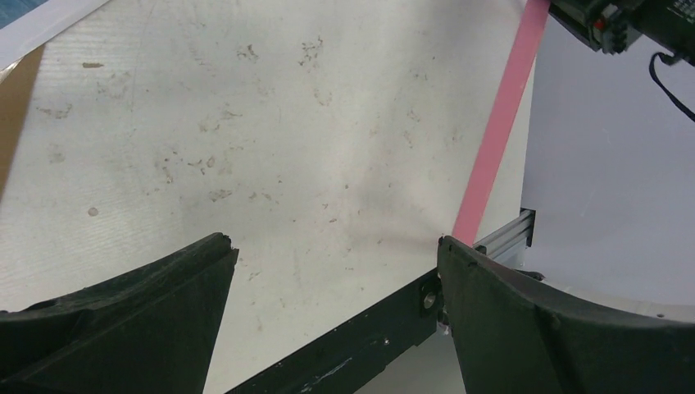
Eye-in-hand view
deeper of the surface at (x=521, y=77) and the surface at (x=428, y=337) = The surface at (x=428, y=337).
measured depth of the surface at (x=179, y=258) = 109 millimeters.
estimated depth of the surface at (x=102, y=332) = 70 millimeters.
